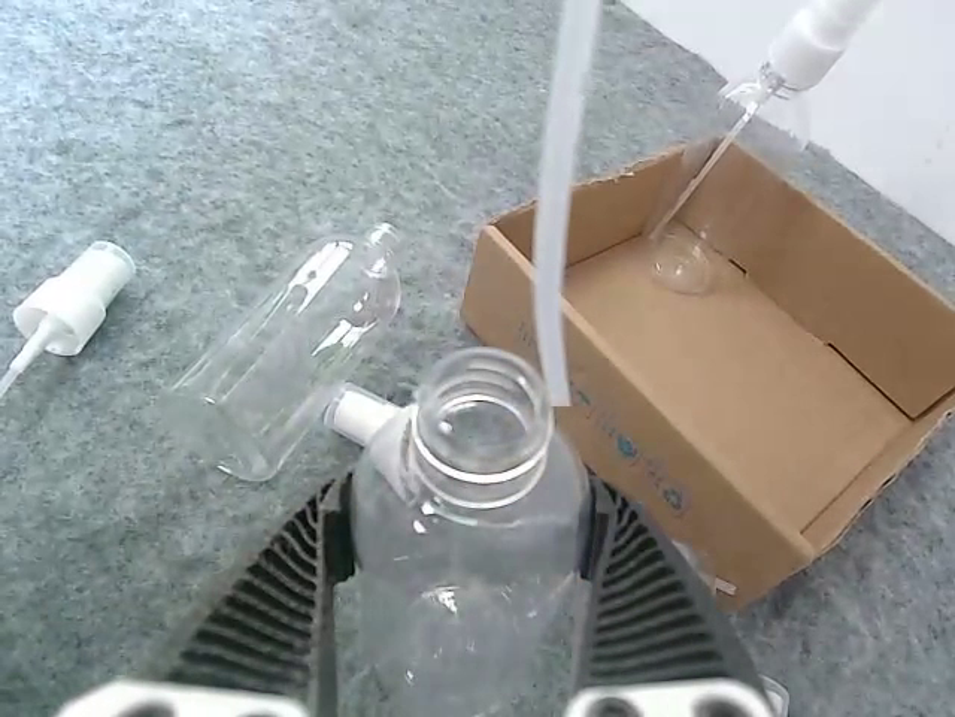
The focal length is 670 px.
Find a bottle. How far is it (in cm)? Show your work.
Pixel: (469, 496)
Endpoints: (352, 532), (584, 532)
Apparent span = 584 - 352 = 232 px
Real span ≈ 4.1 cm
Depth = focal length * real span / apparent span = 670 * 4.1 / 232 = 11.8 cm
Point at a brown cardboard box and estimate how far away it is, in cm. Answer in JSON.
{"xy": [757, 407], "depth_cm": 29.7}
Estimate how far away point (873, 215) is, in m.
0.414
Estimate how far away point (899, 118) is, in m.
0.409
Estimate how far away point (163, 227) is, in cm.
28.7
